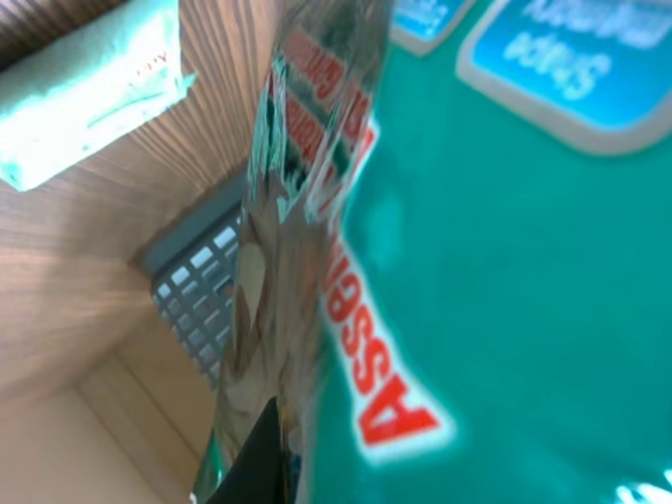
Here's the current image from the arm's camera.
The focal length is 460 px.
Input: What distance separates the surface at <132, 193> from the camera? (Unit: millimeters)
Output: 389 mm
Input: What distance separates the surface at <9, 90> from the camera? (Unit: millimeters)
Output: 185 mm
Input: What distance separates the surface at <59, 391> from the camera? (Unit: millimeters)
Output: 813 mm
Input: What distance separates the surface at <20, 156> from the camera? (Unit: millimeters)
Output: 210 mm
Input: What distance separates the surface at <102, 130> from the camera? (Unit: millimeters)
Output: 238 mm
